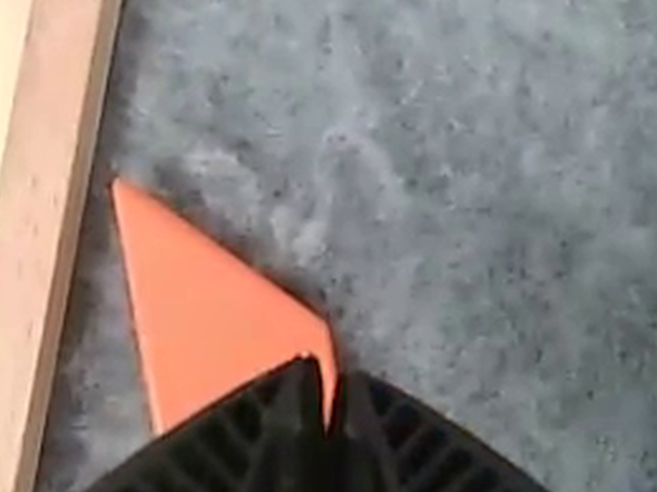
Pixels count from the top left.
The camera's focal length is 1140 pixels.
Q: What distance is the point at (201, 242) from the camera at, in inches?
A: About 6.1 in.
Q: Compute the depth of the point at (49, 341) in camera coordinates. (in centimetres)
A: About 16.0 cm.
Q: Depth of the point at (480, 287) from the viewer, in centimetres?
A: About 16.4 cm.
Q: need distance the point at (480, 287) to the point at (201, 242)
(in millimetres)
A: About 41 mm.
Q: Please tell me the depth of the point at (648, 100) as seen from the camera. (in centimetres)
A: About 16.3 cm.
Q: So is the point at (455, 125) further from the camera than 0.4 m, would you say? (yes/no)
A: No.
